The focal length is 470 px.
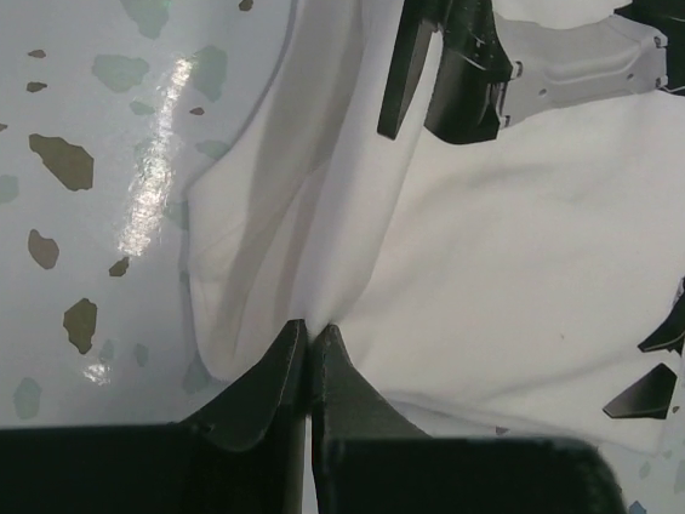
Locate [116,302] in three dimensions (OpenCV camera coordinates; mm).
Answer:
(-82, 17, 171)

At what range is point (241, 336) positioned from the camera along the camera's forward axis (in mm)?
184

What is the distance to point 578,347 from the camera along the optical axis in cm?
20.9

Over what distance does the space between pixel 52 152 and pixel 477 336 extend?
176 mm

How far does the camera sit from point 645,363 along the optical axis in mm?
218

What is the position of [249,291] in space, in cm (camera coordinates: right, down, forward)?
(-3.7, 1.4, 18.5)

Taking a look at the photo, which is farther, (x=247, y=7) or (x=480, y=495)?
(x=247, y=7)

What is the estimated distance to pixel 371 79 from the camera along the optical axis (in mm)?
142

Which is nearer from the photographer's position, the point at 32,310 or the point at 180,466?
the point at 180,466

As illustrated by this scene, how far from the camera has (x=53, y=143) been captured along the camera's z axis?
0.542 ft

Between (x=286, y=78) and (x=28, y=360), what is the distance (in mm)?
143

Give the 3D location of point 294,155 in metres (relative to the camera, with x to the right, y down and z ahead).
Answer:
(-0.020, -0.041, 0.192)

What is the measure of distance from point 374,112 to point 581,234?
12.5 cm

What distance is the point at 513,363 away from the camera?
20.1cm

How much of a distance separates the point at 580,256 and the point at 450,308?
0.07 meters

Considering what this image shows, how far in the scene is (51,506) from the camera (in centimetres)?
3.0

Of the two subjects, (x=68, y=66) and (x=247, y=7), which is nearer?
(x=68, y=66)

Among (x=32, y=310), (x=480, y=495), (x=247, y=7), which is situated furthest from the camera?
(x=247, y=7)

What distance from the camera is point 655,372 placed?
0.22 m

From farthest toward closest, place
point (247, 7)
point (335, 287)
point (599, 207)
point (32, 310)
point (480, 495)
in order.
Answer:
1. point (599, 207)
2. point (247, 7)
3. point (32, 310)
4. point (335, 287)
5. point (480, 495)

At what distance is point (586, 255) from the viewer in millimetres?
211

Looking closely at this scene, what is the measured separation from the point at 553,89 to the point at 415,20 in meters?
0.10
